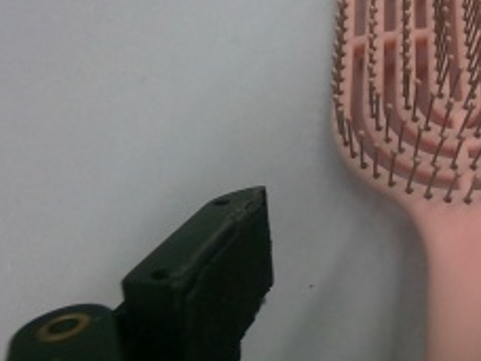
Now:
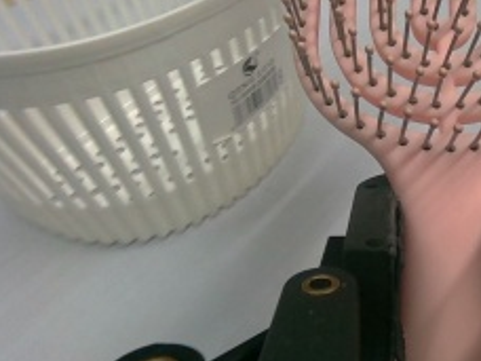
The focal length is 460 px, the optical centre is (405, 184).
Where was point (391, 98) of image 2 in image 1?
moved
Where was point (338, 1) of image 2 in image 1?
moved
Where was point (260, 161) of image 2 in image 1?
out of view
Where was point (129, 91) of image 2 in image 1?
out of view
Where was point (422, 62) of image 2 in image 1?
moved
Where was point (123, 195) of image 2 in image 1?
out of view
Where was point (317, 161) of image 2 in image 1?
out of view
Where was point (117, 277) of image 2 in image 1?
out of view
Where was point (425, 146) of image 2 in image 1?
moved
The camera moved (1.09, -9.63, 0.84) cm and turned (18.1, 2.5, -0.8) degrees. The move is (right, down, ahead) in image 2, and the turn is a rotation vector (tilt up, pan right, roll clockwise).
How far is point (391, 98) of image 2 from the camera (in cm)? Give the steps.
Match in image 1: it moved, so can't triangulate
Depth by eye ≈ 8.9 cm
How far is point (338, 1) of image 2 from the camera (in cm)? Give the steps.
Match in image 1: it moved, so can't triangulate
Depth by eye ≈ 9.4 cm
